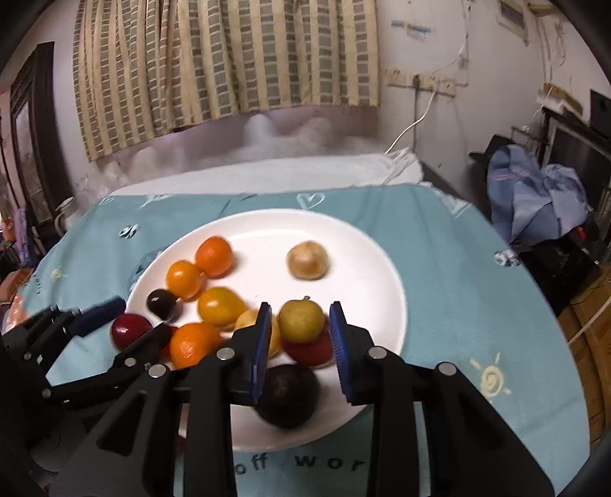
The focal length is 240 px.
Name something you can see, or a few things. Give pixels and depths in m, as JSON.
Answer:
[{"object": "yellow fruit", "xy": [300, 320], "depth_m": 0.126}]

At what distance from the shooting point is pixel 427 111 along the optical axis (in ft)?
2.553

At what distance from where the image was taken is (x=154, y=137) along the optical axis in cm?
75.2

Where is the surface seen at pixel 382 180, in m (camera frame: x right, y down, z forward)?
(0.136, -0.117, 0.370)

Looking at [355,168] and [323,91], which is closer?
[355,168]

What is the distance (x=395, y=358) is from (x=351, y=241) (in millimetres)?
174

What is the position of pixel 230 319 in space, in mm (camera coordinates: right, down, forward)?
(-57, 55, 175)

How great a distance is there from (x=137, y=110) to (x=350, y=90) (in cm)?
85.3

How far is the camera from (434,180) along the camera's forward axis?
400 millimetres

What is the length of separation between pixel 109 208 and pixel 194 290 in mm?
467

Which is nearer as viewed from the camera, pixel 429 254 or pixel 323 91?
pixel 429 254

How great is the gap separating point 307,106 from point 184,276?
868 mm

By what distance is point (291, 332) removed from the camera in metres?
0.127

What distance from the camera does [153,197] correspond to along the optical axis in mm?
446

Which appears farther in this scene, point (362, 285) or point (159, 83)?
point (159, 83)

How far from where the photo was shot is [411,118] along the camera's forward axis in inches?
31.89

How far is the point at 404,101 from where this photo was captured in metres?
0.770

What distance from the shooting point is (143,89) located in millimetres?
609
